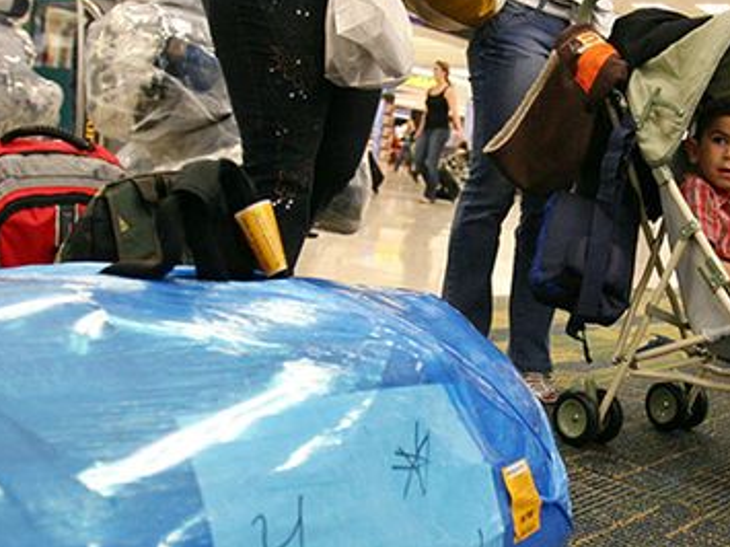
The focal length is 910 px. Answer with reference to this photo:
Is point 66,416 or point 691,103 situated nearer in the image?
point 66,416

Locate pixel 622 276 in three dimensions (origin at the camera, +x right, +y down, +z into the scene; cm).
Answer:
(48, 1, 165)

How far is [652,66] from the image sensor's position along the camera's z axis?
1.66 metres

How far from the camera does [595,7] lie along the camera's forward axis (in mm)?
1808

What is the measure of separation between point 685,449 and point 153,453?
1602mm

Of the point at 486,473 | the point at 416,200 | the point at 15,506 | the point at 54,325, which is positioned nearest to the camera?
the point at 15,506

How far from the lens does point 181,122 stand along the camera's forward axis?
113 inches

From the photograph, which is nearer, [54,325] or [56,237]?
[54,325]

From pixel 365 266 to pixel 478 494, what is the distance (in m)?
3.40

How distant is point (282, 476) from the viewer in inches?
24.4

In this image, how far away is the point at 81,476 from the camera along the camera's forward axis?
1.80 ft

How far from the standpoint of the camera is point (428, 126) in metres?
10.3

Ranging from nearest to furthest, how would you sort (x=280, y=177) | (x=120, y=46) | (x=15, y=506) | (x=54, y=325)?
1. (x=15, y=506)
2. (x=54, y=325)
3. (x=280, y=177)
4. (x=120, y=46)

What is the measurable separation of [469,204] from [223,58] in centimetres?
70

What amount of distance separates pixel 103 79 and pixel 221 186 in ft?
7.08

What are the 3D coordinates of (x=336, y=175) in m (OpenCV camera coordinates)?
(-0.04, -0.17, 1.57)

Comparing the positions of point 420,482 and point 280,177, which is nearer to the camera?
point 420,482

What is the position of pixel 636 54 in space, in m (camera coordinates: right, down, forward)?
(0.53, -0.43, 1.72)

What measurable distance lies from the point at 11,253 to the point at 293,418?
3.15 ft

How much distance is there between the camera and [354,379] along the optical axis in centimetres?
71

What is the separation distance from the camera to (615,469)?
1.75 metres

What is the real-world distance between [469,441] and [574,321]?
1.02 meters

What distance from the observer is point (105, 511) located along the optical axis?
1.79 feet
